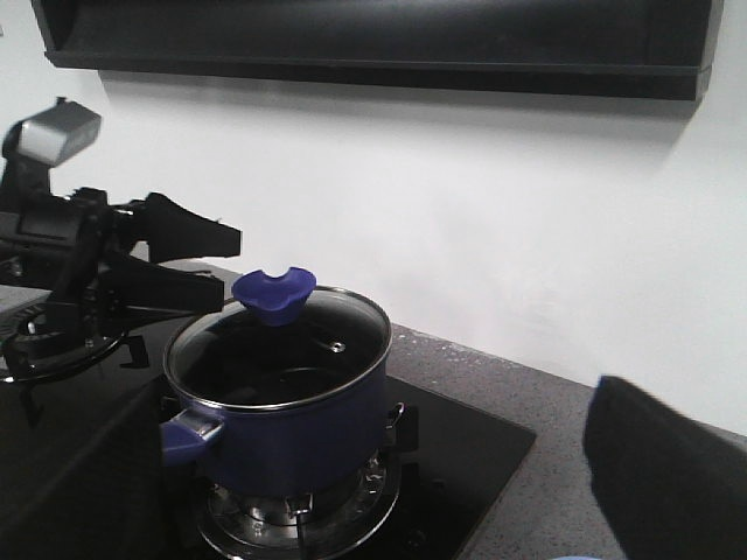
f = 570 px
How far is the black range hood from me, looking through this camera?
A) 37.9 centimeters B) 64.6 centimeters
A

